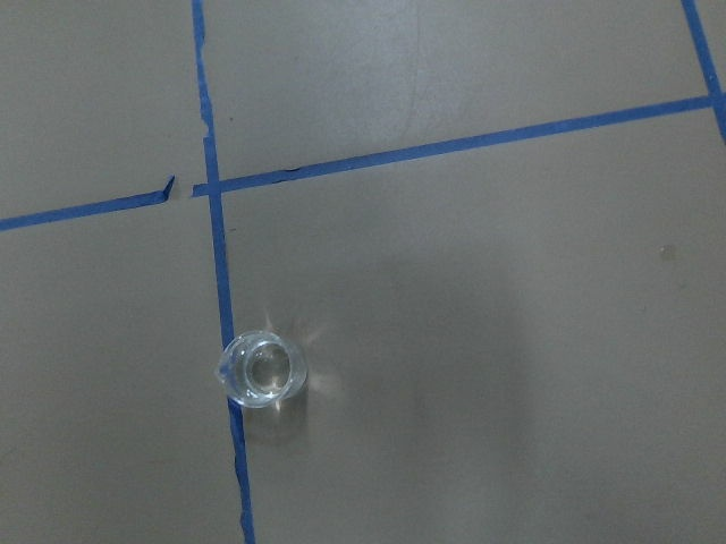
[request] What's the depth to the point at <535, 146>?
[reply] Approximately 41.0 cm.
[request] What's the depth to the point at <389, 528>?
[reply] Approximately 37.1 cm.
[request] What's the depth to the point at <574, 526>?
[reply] Approximately 36.1 cm.
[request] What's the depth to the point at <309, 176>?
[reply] Approximately 42.2 cm.
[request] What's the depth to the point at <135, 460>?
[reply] Approximately 39.5 cm.
